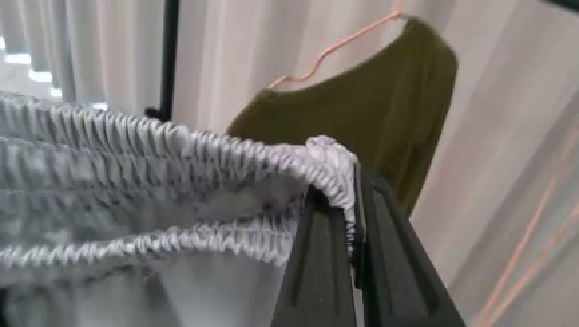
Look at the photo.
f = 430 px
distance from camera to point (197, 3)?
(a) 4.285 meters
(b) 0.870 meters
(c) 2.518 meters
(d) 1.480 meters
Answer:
d
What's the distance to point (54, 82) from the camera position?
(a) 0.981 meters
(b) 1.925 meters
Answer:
b
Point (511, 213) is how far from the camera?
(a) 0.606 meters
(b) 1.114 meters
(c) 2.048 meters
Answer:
b
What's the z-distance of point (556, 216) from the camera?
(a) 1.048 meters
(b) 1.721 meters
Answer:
a
